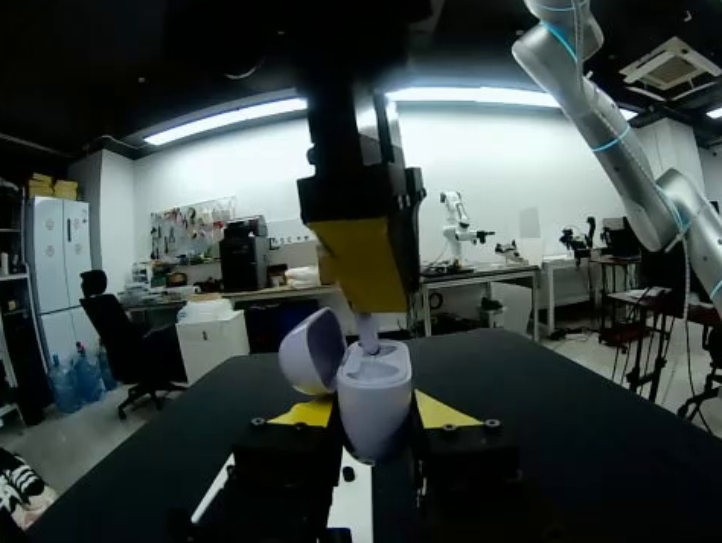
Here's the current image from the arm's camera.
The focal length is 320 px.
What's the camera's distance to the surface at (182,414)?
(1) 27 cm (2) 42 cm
(2) 42 cm
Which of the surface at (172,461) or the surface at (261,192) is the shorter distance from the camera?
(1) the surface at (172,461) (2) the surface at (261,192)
(1) the surface at (172,461)
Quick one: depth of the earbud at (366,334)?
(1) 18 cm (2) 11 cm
(2) 11 cm
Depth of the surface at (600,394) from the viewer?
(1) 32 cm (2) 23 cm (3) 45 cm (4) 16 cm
(1) 32 cm
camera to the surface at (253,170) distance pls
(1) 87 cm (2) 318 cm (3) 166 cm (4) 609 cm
(2) 318 cm
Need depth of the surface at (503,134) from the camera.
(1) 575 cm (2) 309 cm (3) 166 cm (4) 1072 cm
(2) 309 cm
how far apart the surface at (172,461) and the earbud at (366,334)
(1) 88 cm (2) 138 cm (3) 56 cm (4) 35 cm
(4) 35 cm
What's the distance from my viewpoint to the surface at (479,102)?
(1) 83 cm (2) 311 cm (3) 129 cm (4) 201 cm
(2) 311 cm
